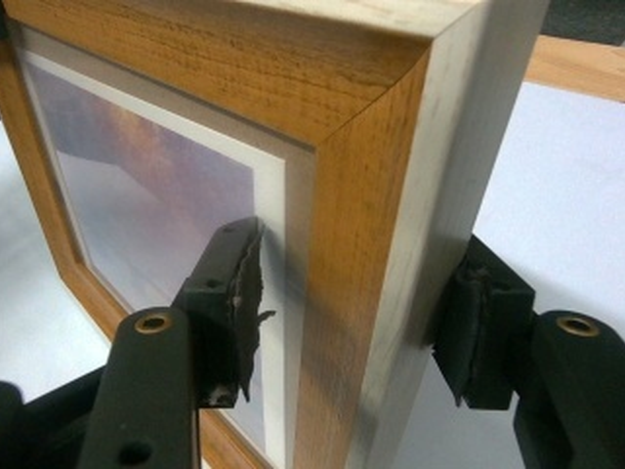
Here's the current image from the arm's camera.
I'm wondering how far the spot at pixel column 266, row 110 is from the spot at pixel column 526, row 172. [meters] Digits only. 0.24
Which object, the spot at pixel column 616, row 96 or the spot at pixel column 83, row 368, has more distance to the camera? spot at pixel column 616, row 96
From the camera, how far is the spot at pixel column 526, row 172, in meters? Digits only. 0.27
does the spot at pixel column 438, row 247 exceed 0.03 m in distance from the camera Yes.
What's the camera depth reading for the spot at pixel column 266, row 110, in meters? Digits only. 0.07
